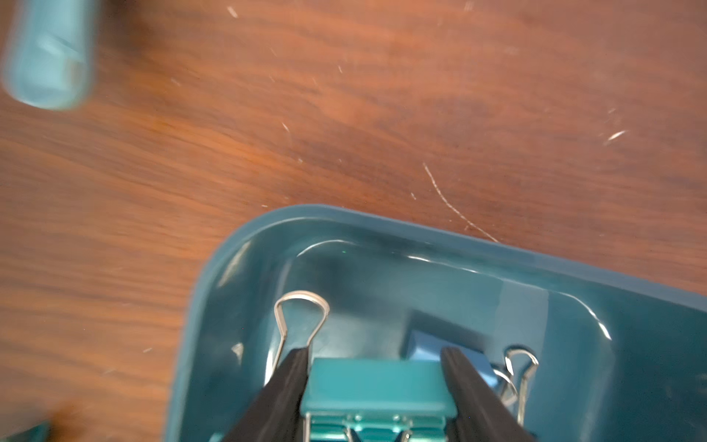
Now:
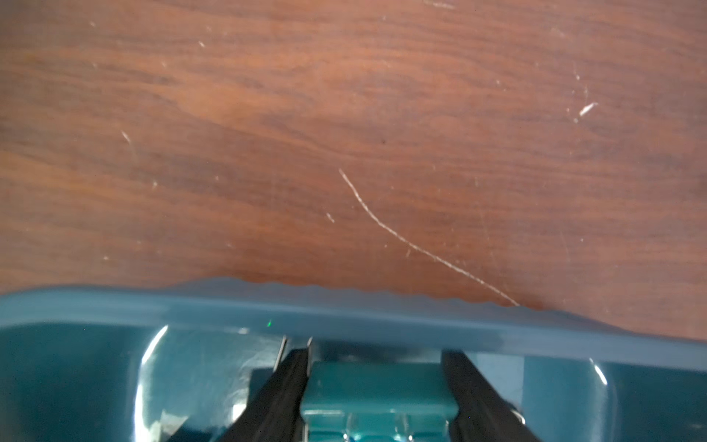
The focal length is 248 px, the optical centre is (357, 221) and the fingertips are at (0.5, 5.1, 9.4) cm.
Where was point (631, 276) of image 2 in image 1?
[640, 268]
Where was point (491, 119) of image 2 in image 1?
[539, 136]
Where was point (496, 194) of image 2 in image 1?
[536, 192]
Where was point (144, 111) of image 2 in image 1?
[299, 111]
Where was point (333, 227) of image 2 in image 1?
[414, 203]
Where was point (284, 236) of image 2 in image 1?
[380, 205]
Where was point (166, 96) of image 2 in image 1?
[313, 102]
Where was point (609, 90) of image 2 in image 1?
[637, 122]
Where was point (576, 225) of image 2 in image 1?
[598, 223]
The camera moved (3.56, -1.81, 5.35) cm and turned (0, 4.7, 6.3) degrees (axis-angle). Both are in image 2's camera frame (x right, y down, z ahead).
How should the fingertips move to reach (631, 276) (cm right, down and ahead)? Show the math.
Same point in image 1: (640, 268)
Lens distortion: small
With the camera's turn undone = (640, 268) rotated by (0, -4.7, -6.3) degrees = (600, 236)
Parallax in y = 236 - 276 = -40 px
Pixels from centre = 236 - 221 = 15 px
Depth = (focal length × move down - pixels from centre × move ahead) / parallax = (248 × (-1.81) - 15 × 5.35) / (-40) = (-448.88 - 80.25) / (-40) = -529.13 / (-40) = 13.2 cm
Right of the camera ≈ 14.6 cm
Down from the camera ≈ 2.7 cm
Offset = (right, down, depth) - fingertips = (14.6, 2.7, 13.2) - (0.5, 5.1, 9.4) = (14.1, -2.4, 3.8) cm
Would the fingertips close on that exact spot? no
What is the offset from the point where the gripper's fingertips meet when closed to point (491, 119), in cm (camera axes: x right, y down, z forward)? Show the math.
Same point in image 1: (539, 136)
Lens distortion: small
With the camera's turn undone = (539, 136) rotated by (0, -4.7, -6.3) degrees = (500, 123)
Parallax in x = 500 - 491 = 9 px, too small to triangulate
Depth by eye ≈ 12.7 cm
Right of the camera ≈ 6.8 cm
Down from the camera ≈ -4.9 cm
Offset = (right, down, depth) - fingertips = (6.8, -4.9, 12.7) - (0.5, 5.1, 9.4) = (6.3, -10.0, 3.3) cm
Would the fingertips close on that exact spot? no
